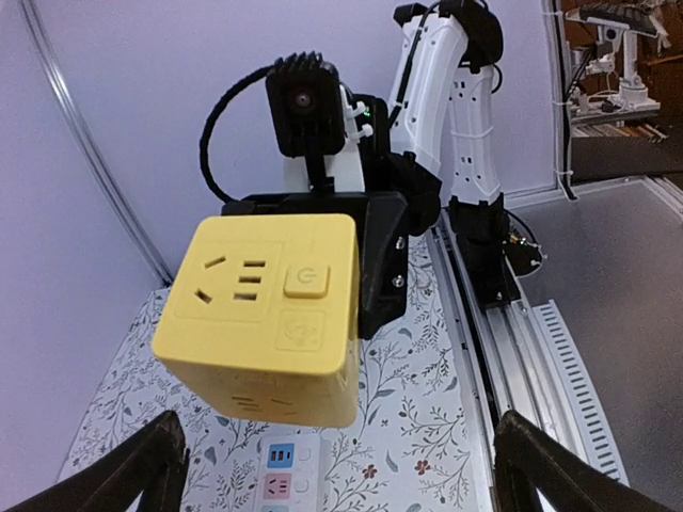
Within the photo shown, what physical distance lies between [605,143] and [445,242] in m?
0.620

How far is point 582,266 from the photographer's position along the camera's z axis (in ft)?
1.711

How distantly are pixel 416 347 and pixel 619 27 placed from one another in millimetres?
678

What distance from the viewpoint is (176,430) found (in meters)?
0.089

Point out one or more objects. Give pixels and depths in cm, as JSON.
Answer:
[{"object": "strip", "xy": [280, 475], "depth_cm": 37.4}, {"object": "cube", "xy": [261, 309], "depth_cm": 10.2}]

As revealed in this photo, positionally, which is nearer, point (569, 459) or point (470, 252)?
point (569, 459)

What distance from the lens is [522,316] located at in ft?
1.607

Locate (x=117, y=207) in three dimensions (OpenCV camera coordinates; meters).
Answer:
(-0.556, -0.108, 0.798)

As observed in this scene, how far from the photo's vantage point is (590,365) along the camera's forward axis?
0.385 metres

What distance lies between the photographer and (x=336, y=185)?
0.702 ft

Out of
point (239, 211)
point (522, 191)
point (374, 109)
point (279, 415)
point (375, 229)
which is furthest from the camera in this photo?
point (522, 191)

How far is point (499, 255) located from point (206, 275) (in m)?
0.536

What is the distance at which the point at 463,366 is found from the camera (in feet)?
1.514

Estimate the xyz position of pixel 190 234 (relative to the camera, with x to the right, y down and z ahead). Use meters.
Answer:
(-0.372, -0.041, 0.862)

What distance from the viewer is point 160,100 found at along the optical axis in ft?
2.181

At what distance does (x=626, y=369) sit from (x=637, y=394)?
1.58 inches

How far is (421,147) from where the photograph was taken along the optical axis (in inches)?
12.54

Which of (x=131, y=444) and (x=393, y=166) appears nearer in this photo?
(x=131, y=444)
